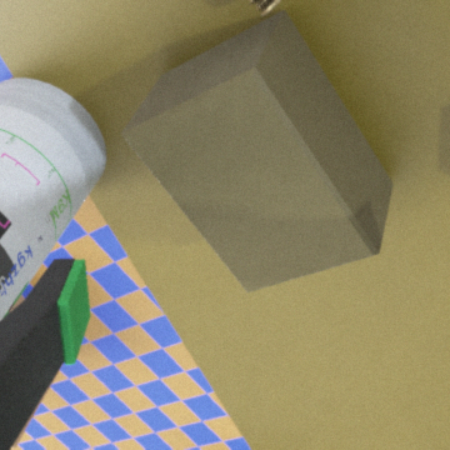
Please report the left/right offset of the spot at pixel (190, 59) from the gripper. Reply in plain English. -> My estimate is 2.0 cm to the left.
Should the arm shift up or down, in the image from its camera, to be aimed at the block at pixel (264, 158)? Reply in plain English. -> Shift up.
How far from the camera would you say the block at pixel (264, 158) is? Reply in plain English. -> That's 17.5 cm.
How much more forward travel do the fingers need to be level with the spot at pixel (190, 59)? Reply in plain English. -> About 6.4 cm.
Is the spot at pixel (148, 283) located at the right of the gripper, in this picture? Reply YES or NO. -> NO.
